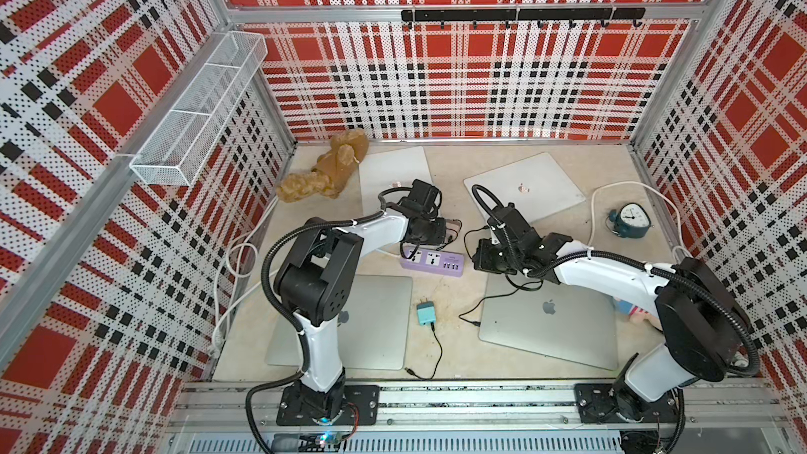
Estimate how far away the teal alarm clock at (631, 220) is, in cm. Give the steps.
Real size ≈ 10.2 cm
Edges: (614, 229), (648, 212)
Apparent size = √((648 − 614)² + (229 − 212)²) = 38 px
Focal length ≈ 370 px
Distance from the camera = focal length × real size / apparent size = 370 × 10.2 / 38 = 99.3 cm
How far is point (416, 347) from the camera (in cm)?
82.8
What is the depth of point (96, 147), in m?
0.59
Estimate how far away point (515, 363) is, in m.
0.81
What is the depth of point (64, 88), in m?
0.54
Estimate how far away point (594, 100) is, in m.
1.17
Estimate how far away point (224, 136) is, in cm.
93.4
